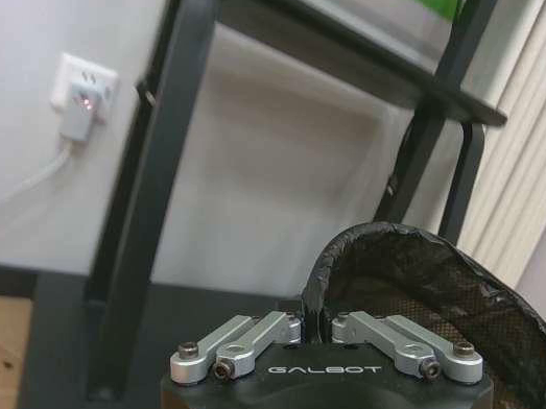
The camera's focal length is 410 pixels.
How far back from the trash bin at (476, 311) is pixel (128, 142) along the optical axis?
How much farther pixel (128, 142) is than the trash bin at (476, 311) from the camera: 32.3 cm.

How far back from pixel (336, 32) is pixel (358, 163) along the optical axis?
How much farther pixel (358, 163) is than pixel (336, 32) from the camera: 43.2 cm.

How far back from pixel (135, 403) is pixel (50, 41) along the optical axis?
How much farther pixel (50, 41) is than pixel (135, 403) from the camera: 14.8 cm.

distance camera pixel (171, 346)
Measured from the camera, pixel (171, 346) is 62.4 cm away.

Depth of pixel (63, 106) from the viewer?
Pixel (63, 106) has a depth from the camera of 67.5 cm.

